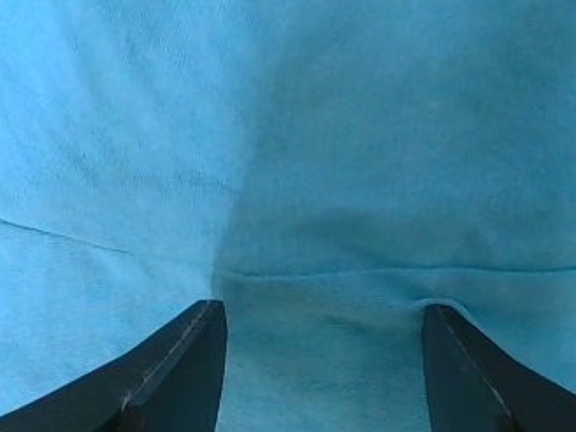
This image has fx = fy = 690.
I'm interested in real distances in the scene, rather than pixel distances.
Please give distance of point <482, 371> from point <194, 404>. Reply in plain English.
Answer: The distance is about 4.9 centimeters.
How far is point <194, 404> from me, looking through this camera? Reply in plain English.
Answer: Looks like 11.6 centimeters.
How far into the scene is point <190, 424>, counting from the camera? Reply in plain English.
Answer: Close to 11.3 centimeters.
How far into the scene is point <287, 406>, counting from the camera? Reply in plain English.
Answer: It's roughly 16.3 centimeters from the lens.
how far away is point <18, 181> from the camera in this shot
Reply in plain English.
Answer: Approximately 16.4 centimeters.
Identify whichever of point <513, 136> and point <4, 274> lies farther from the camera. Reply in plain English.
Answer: point <4, 274>
